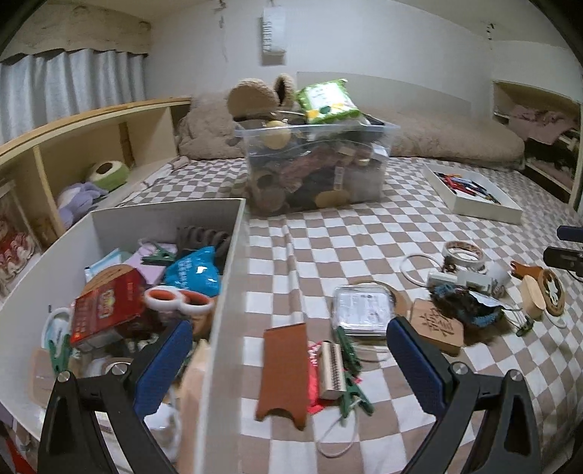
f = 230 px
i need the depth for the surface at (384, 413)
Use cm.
It's roughly 15.6 cm from the lens.
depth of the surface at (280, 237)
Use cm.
43.4 cm, roughly.
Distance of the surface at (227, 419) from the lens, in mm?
It's about 109 mm away.
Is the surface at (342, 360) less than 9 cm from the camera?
No
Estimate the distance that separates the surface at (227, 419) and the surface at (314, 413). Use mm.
The distance is about 92 mm.
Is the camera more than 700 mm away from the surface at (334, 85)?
No
